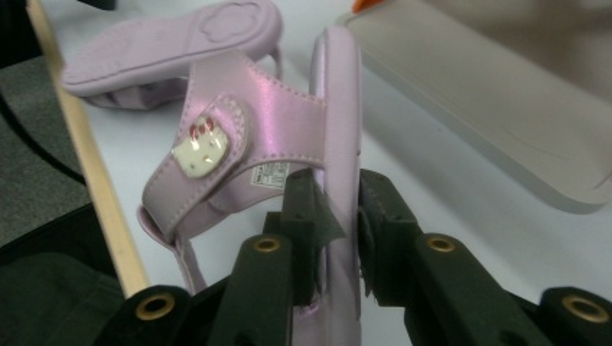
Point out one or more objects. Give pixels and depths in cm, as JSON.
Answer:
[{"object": "small white charm", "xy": [198, 152], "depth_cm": 9.7}]

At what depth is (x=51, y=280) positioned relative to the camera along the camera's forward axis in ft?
0.965

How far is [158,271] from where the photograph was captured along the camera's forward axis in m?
0.178

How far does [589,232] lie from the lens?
0.179 m

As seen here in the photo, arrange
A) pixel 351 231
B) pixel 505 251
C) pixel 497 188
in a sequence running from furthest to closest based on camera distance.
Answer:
pixel 497 188 → pixel 505 251 → pixel 351 231

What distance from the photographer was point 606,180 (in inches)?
7.26

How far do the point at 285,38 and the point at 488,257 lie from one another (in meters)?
0.242

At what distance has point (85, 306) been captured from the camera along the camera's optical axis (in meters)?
0.284

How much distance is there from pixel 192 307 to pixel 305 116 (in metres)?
0.069

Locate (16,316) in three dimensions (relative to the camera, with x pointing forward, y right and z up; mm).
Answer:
(273, -251, -124)

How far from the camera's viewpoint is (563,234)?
0.586 ft

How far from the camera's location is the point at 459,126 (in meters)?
0.217

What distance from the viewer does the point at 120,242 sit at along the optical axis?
18.9cm

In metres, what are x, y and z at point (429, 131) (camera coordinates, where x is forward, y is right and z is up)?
(0.223, 0.089, 0.030)

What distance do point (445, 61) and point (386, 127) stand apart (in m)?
0.083

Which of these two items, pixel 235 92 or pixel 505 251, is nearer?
pixel 235 92

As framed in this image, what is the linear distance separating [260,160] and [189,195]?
2.7 cm

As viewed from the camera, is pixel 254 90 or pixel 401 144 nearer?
pixel 254 90
